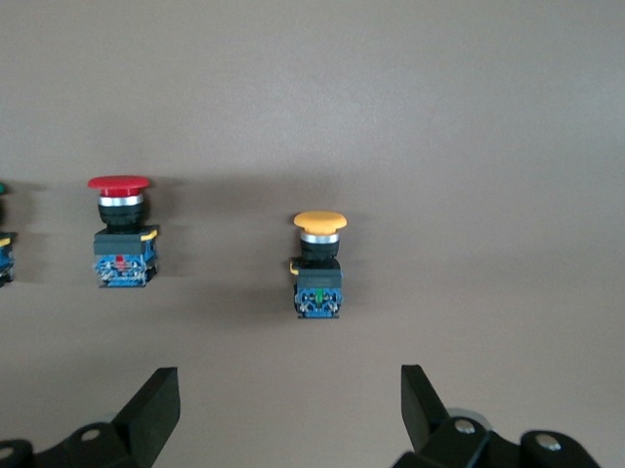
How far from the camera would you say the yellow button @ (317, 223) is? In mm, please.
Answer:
The depth is 277 mm.
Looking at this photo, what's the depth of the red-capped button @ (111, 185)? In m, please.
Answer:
0.26 m from the camera.
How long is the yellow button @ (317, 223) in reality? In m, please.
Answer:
It measures roughly 0.04 m.
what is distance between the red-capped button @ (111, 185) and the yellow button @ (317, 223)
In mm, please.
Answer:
145 mm or so.
